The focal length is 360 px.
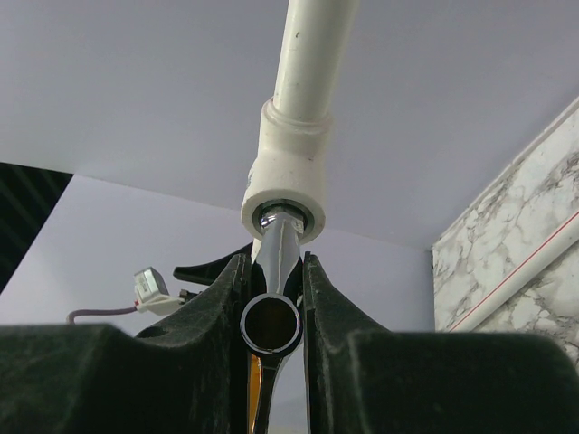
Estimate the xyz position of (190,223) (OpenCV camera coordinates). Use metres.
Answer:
(-0.247, 0.010, 0.860)

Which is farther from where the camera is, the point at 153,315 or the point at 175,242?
the point at 175,242

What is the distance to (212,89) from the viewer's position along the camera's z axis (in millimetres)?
591

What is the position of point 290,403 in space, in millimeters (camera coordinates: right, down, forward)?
(-3, 359, 686)

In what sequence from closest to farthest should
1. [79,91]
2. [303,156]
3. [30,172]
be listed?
1. [303,156]
2. [79,91]
3. [30,172]

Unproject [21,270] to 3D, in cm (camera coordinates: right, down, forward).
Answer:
(-56.9, 10.7, 73.4)

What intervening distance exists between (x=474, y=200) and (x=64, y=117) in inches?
33.36

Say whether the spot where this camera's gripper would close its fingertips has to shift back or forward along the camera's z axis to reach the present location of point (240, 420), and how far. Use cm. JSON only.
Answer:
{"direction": "back", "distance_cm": 4.2}

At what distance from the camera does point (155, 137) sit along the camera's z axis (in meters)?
0.718

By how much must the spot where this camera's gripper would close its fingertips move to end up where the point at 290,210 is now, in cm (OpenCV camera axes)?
(0.5, -2.3, 0.3)

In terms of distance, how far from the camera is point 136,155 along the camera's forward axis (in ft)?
2.549

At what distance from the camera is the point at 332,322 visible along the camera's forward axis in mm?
80

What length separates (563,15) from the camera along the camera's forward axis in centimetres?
42.3

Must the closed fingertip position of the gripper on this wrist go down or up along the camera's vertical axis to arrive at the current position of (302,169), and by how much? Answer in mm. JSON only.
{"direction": "up", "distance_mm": 41}

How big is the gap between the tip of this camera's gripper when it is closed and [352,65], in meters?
0.462

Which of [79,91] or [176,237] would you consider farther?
[176,237]

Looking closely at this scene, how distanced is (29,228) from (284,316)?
3.235 m

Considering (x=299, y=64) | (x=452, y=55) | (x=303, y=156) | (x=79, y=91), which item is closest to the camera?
(x=299, y=64)

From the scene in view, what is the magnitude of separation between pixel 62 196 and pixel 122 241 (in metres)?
0.197

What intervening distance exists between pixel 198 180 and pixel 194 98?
24.1cm

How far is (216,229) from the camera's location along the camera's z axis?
0.862m

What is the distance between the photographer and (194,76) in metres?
0.575

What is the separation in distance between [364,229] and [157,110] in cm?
54.6

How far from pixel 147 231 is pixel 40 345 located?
0.858 metres

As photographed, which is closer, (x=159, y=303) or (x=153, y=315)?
(x=159, y=303)

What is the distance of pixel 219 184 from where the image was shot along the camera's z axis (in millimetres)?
822

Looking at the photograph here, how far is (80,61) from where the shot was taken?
582 mm
